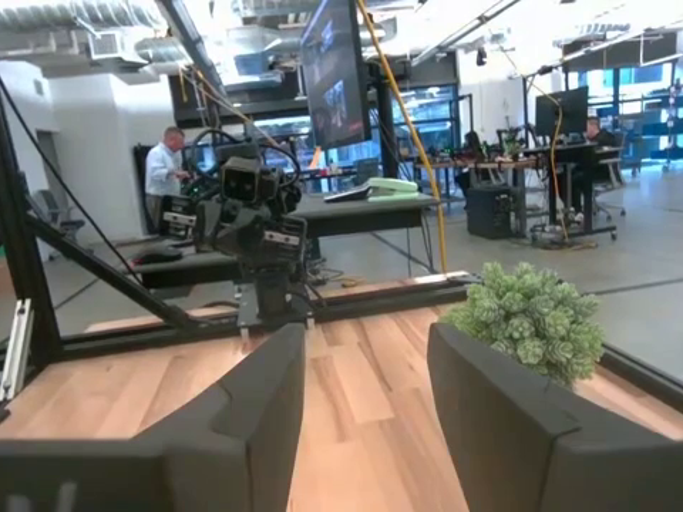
**Question:** Tell me the distance from the viewpoint to the point at x=602, y=145.
**Answer:** 4.43 m

**Question:** Tell me the distance from the viewpoint to the point at x=662, y=187.
**Answer:** 5.54 m

**Question:** Tell me the distance from the viewpoint to the point at x=128, y=57.
**Answer:** 5.07 m

